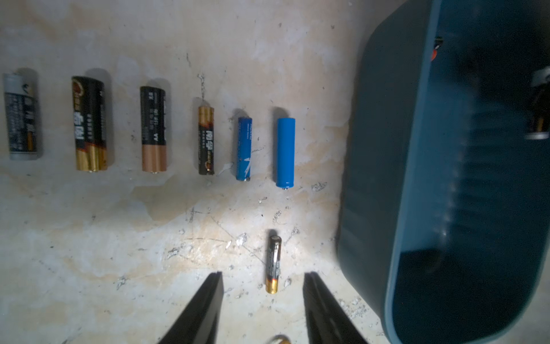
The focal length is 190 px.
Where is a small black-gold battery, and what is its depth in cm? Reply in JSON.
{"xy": [274, 261], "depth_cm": 15.3}
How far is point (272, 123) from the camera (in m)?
0.149
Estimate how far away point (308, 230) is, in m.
0.169
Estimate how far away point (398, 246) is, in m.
0.106
